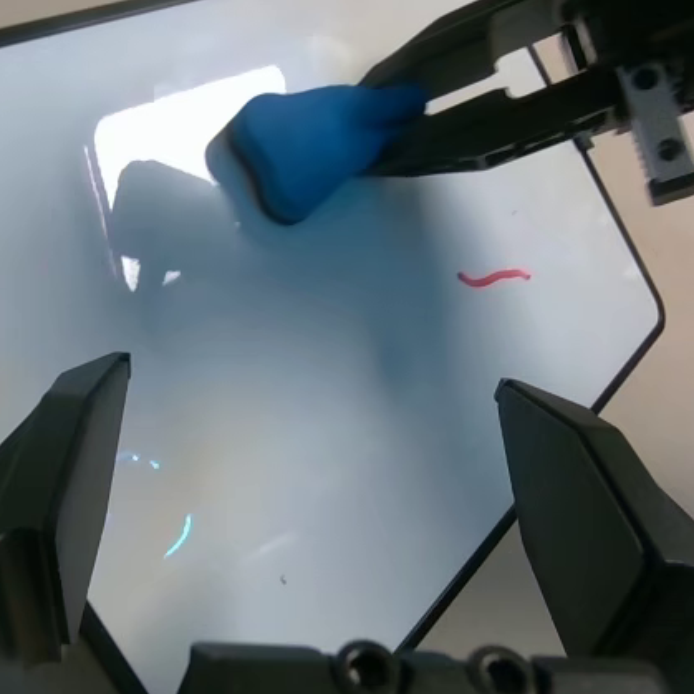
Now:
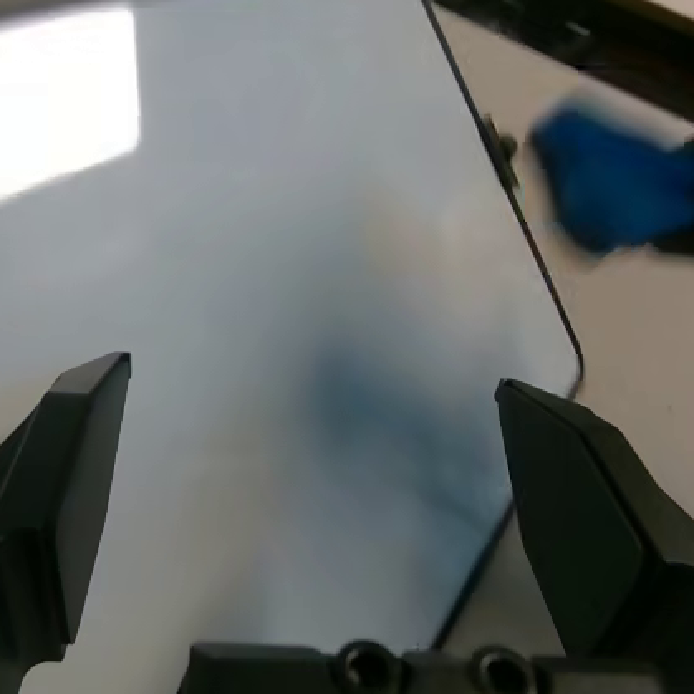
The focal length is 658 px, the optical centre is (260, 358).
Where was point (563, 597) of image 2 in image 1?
on the gripper
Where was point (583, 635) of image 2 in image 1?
on the gripper
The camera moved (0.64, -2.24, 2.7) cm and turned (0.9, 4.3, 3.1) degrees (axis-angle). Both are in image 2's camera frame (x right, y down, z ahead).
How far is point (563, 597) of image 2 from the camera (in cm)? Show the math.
Same point in image 1: it moves with the camera, so can't triangulate
Depth ~ 9.6 cm
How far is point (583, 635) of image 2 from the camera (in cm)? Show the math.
Same point in image 1: it moves with the camera, so can't triangulate
Depth ~ 9.0 cm
